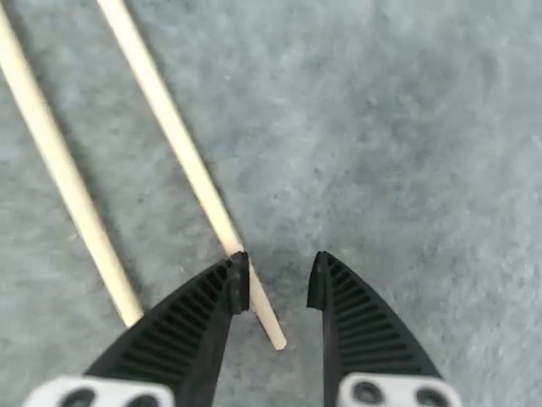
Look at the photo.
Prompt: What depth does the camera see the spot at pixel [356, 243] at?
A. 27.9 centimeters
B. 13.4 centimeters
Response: B

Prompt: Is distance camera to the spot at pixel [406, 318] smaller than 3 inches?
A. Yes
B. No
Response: B

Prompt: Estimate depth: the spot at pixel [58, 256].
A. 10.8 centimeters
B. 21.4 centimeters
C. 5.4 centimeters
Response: A

